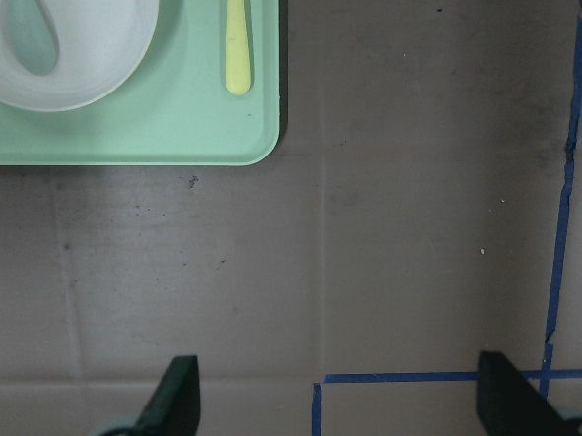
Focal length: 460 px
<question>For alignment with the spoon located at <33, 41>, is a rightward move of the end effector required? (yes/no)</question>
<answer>No</answer>
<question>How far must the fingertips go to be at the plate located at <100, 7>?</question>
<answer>Around 372 millimeters</answer>
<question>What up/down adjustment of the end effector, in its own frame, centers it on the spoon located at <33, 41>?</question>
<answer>171 millimeters up</answer>
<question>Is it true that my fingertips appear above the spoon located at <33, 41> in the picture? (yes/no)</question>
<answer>No</answer>
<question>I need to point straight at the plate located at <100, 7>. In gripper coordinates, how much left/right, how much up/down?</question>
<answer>187 millimeters left, then 200 millimeters up</answer>
